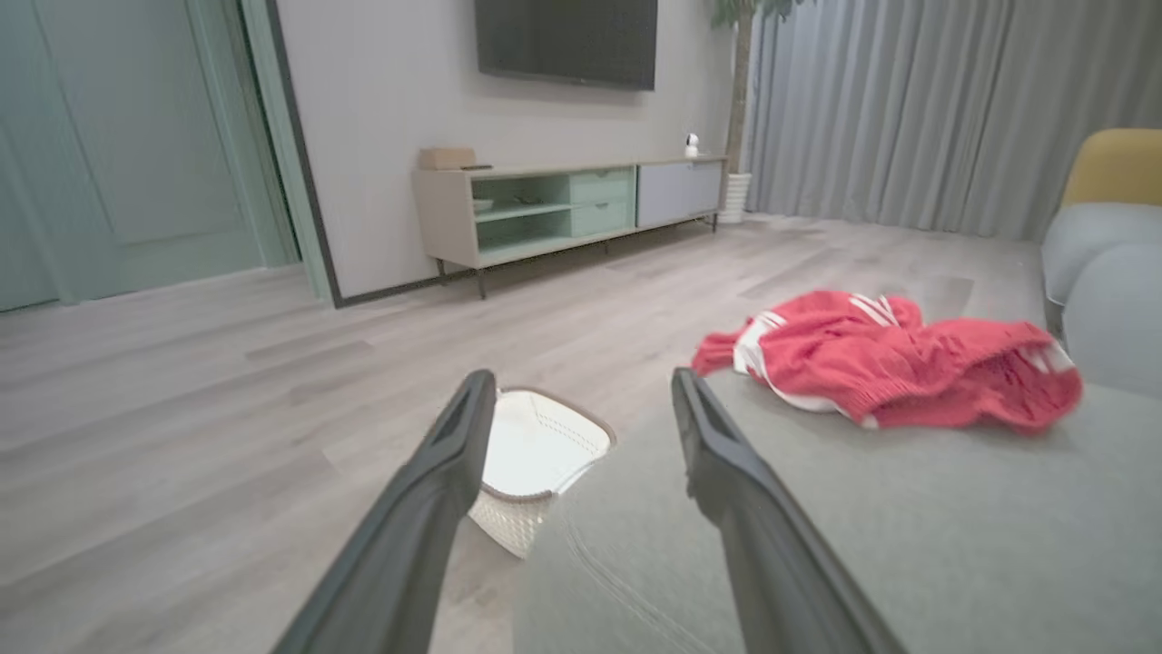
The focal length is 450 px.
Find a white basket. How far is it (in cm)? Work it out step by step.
Location: (546, 439)
Opposite edges: (476, 520), (567, 404)
Size in pixels = √((567 − 476)² + (520 − 404)²) = 147 px
Actual size ≈ 25.2 cm
Depth = focal length × actual size / size in pixels = 450 × 25.2 / 147 = 77.1 cm
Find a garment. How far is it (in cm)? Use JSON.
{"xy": [845, 352], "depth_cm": 37.9}
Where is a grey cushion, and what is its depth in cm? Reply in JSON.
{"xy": [990, 525], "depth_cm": 26.0}
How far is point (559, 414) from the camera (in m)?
0.812
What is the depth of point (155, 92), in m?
1.907
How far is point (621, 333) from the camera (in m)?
1.510
